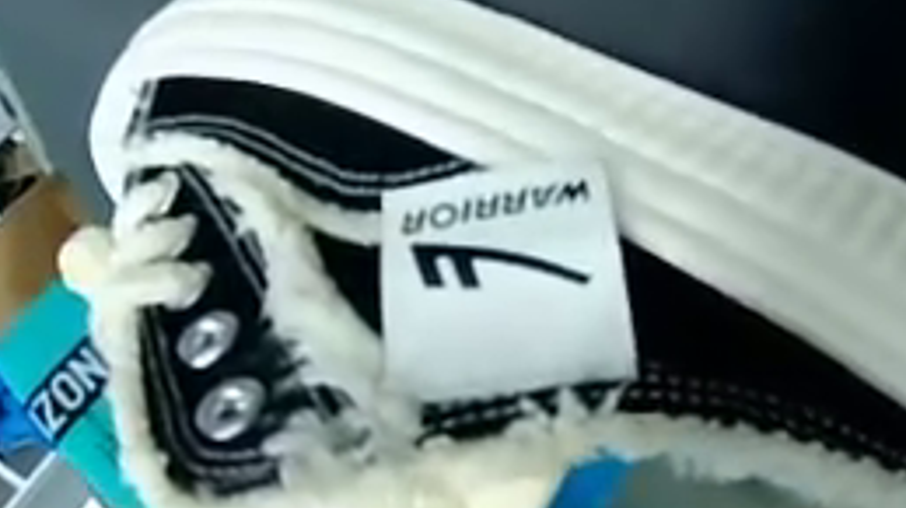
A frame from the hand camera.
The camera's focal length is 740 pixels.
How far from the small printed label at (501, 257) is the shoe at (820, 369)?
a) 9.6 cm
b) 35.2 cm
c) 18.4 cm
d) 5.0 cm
d)
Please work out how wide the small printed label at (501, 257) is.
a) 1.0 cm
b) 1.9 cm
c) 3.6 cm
c)
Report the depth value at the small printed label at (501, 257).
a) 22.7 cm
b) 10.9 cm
b)
